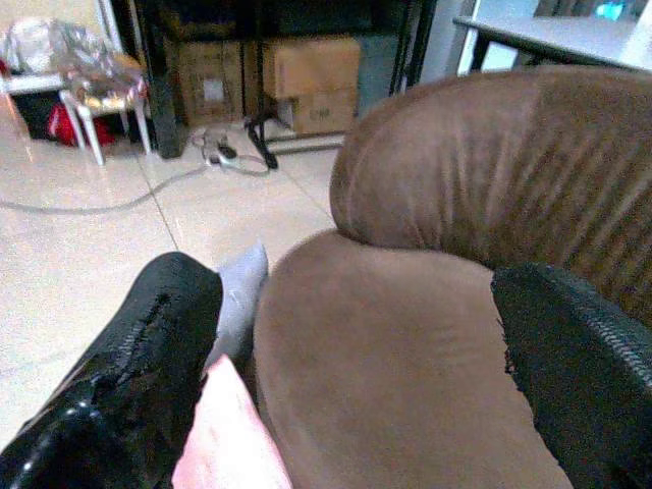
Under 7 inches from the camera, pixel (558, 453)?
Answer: yes
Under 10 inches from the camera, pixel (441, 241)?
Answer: no
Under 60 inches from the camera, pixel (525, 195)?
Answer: yes
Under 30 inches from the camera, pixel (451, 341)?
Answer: yes
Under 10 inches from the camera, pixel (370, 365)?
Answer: no
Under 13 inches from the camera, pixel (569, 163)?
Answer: no
